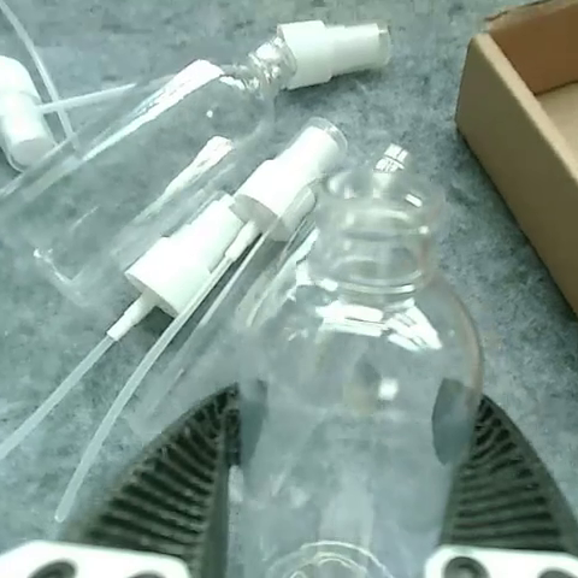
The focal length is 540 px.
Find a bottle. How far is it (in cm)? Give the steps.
Location: (113, 192)
Edge pixels: (37, 260), (315, 21)
Size in the image = sqrt((315 - 37)^2 + (260 - 21)^2) = 367 px
Real size ≈ 13.4 cm
Depth = focal length * real size / size in the image = 540 * 13.4 / 367 = 19.7 cm
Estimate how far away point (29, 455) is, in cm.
16.2
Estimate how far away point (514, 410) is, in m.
0.16
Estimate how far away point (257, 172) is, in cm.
18.1
